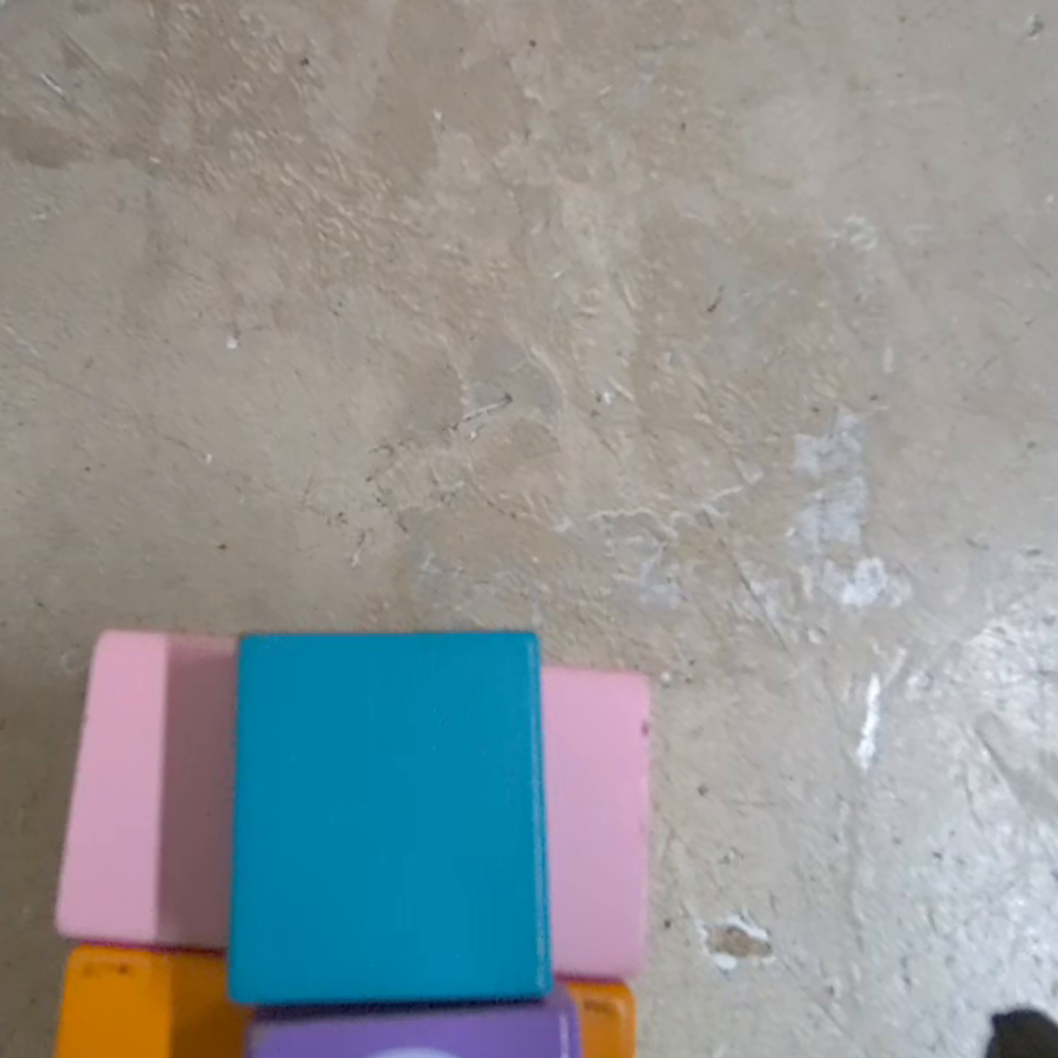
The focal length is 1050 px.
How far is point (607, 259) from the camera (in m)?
0.174
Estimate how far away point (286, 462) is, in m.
0.165
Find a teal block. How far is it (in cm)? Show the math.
Pixel: (384, 816)
Endpoints: (233, 821), (545, 818)
Size in pixels = sqrt((545 - 233)^2 + (821 - 818)^2) = 312 px
True size ≈ 2.8 cm
Depth = focal length * true size / size in pixels = 1050 * 2.8 / 312 = 9.4 cm
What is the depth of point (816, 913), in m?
0.150
